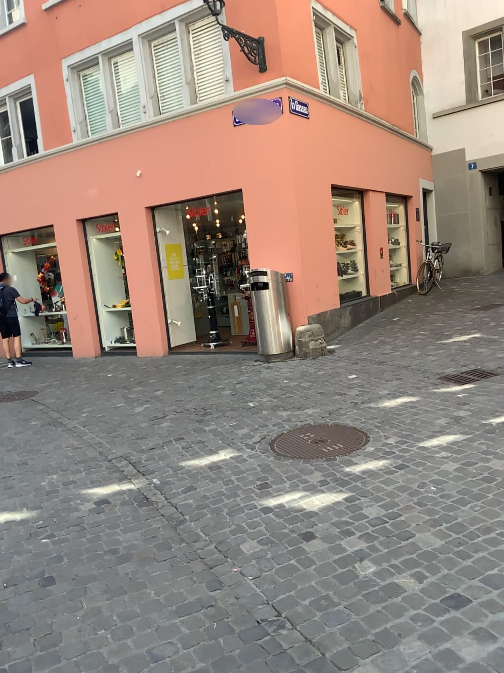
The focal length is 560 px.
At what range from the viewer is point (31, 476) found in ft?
13.7

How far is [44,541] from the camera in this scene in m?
3.05

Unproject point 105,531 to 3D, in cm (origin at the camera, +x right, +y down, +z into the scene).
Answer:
(-83, 109, 312)

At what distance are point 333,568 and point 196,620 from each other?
648 millimetres

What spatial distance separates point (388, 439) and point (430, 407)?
2.43 ft

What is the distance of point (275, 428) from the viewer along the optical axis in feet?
15.5

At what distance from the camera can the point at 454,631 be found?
200 cm

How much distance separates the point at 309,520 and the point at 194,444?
175 cm

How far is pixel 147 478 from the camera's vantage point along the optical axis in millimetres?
3898

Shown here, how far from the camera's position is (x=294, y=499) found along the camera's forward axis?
129 inches

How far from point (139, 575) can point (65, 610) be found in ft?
1.17

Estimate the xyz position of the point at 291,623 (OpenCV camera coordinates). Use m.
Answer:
(0.15, 1.11, 2.16)

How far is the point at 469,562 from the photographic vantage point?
237 centimetres

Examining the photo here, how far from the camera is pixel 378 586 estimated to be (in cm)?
231

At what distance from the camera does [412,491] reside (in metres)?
3.12

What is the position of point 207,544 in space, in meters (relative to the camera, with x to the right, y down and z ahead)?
(-0.23, 1.07, 2.86)
